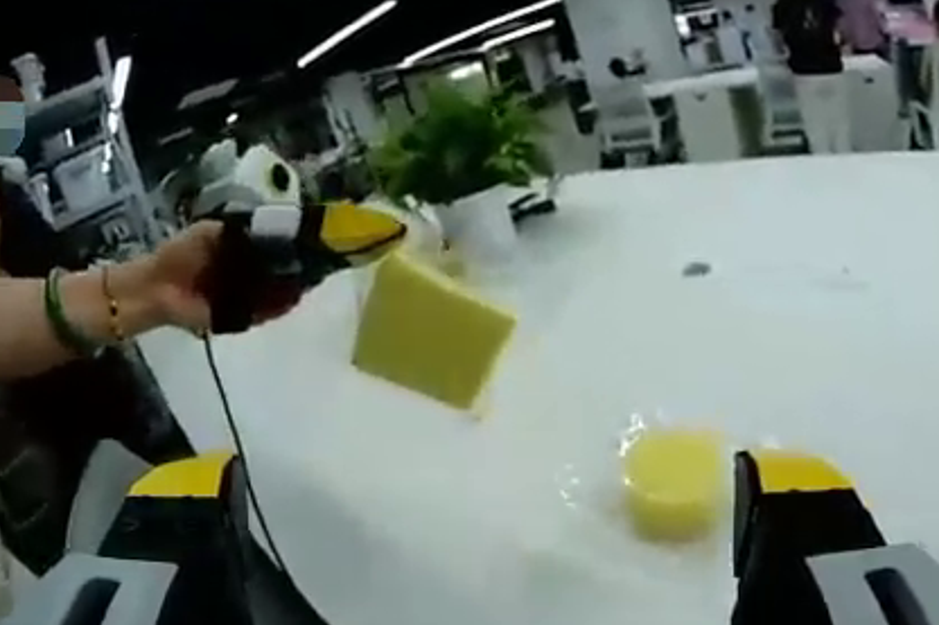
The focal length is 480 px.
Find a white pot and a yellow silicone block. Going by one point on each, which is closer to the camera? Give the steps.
White pot: at (477, 224), depth: about 89.7 cm
Yellow silicone block: at (432, 339), depth: about 26.0 cm
Compare the depths: 26.0 < 89.7
Answer: yellow silicone block
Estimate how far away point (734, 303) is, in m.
0.518
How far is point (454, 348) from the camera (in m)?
0.263
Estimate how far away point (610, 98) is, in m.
3.549
